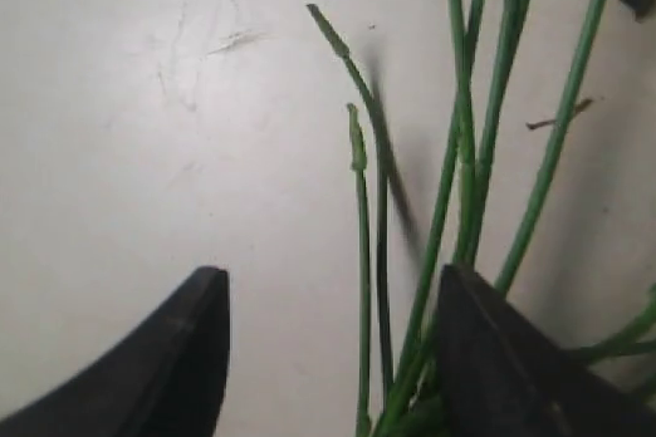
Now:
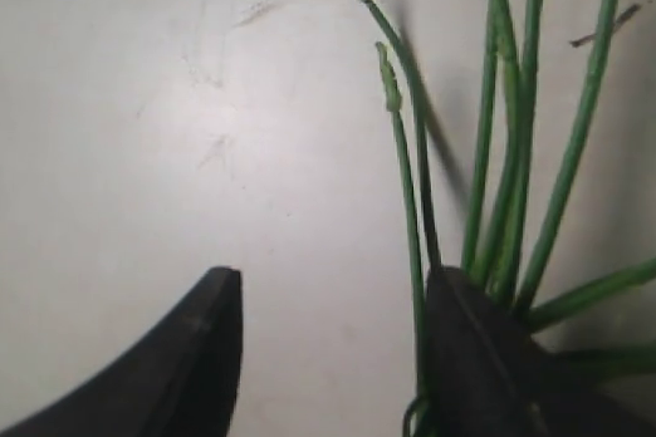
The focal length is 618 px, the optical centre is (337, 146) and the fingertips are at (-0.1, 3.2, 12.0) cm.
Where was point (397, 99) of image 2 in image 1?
[363, 160]
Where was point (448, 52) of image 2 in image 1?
[414, 115]
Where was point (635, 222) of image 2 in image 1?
[570, 304]
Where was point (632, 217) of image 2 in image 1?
[568, 299]
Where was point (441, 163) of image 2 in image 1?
[400, 221]
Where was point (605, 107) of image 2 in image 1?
[556, 193]
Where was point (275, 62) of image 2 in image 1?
[249, 94]
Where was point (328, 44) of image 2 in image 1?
[302, 87]
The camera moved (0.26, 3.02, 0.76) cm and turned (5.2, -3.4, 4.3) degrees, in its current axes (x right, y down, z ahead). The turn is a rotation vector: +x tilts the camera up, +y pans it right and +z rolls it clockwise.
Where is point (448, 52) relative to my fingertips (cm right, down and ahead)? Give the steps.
In image 1: (414, 115)
Lens distortion: small
With the camera's turn undone = (414, 115) rotated by (-5.2, 3.4, -4.3) degrees = (451, 164)
Shift in y = 164 - 52 = 112 px
Pixels from centre = 164 - 146 = 18 px
Depth = (focal length * move down - pixels from centre * move ahead) / shift = (618 * 3.02 - 18 * 0.76) / 112 = (1866.36 - 13.68) / 112 = 1852.68 / 112 = 16.5 cm
Right of the camera = (x - centre x) * depth / focal length = (448 - 337) * 16.5 / 618 = 3.0 cm
Down from the camera = (y - centre y) * depth / focal length = (52 - 146) * 16.5 / 618 = -2.5 cm
Offset = (right, down, depth) - fingertips = (3.0, -2.5, 16.5) - (-0.1, 3.2, 12.0) = (3.1, -5.7, 4.5) cm
Between the fingers? no
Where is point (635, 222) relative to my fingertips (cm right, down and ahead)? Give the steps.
In image 1: (570, 304)
Lens distortion: small
With the camera's turn undone = (570, 304) rotated by (-5.2, 3.4, -4.3) degrees = (634, 350)
Shift in y = 350 - 222 = 128 px
Pixels from centre = 350 - 146 = 204 px
Depth = (focal length * move down - pixels from centre * move ahead) / shift = (618 * 3.02 - 204 * 0.76) / 128 = (1866.36 - 155.04) / 128 = 1711.32 / 128 = 13.4 cm
Right of the camera = (x - centre x) * depth / focal length = (635 - 337) * 13.4 / 618 = 6.5 cm
Down from the camera = (y - centre y) * depth / focal length = (222 - 146) * 13.4 / 618 = 1.6 cm
Offset = (right, down, depth) - fingertips = (6.5, 1.6, 13.4) - (-0.1, 3.2, 12.0) = (6.6, -1.6, 1.4) cm
Between the fingers? no
